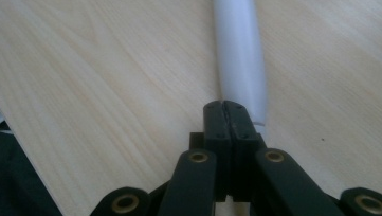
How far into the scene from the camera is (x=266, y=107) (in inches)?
5.04

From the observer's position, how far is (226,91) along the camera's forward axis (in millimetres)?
124

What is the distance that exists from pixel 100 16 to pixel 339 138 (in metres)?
0.16

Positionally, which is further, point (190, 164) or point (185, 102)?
point (185, 102)

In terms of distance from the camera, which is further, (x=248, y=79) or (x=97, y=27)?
(x=97, y=27)

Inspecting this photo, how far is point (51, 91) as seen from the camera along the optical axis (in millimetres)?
132

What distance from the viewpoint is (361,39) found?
0.489 ft

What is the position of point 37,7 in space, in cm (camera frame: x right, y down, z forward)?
(-10.1, -6.6, 15.3)

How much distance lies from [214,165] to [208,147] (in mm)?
11

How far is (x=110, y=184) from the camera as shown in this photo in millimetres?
115

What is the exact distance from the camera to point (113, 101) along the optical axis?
0.13 metres

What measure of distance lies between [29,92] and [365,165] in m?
0.19

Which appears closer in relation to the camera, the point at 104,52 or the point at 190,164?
the point at 190,164

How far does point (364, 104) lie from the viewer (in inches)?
5.21

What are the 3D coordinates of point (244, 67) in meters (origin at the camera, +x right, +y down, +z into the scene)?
(0.030, -0.023, 0.127)

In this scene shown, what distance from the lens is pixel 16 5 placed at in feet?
0.51

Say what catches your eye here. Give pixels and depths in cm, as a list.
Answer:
- roll [238,45]: 12.9 cm

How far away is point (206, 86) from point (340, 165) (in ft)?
0.28
